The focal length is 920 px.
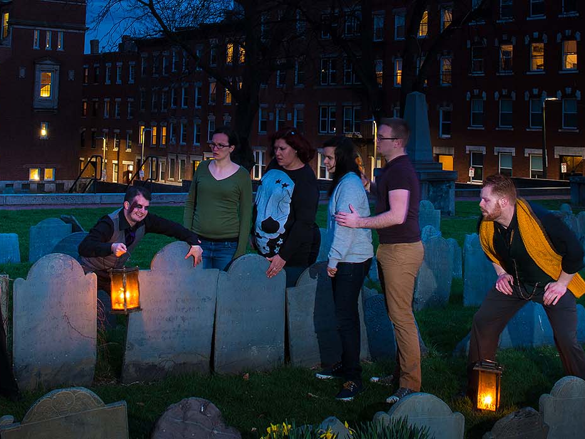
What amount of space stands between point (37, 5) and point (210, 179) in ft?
195

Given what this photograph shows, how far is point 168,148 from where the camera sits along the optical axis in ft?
233

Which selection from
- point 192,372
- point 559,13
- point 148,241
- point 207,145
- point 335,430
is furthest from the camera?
point 207,145

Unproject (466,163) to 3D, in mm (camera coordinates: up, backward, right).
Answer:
(2945, -49130, 9211)

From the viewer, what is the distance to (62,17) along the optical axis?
64.1 m

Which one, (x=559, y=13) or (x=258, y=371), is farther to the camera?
(x=559, y=13)

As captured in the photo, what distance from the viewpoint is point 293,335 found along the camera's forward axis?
25.2ft

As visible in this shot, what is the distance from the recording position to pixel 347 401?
22.0ft

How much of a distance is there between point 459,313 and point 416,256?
385cm

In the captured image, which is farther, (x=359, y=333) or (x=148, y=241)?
(x=148, y=241)

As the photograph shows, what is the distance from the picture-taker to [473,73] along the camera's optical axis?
4848cm

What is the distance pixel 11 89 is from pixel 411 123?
147 ft

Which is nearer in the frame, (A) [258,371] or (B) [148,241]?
(A) [258,371]

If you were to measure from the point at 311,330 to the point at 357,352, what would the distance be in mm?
940

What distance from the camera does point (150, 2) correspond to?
3176cm

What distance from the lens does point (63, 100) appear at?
2548 inches

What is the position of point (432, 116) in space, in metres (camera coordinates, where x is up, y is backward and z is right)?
(5.63, -50.50, 7.66)

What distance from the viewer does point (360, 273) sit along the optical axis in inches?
266

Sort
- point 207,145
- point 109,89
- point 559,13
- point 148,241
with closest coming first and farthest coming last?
point 148,241, point 559,13, point 207,145, point 109,89

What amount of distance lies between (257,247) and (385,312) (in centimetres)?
132

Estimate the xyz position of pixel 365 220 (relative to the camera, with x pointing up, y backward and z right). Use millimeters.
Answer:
(-7, -6349, 499)

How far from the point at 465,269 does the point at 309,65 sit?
134 feet

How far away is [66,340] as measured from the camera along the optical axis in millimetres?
6819
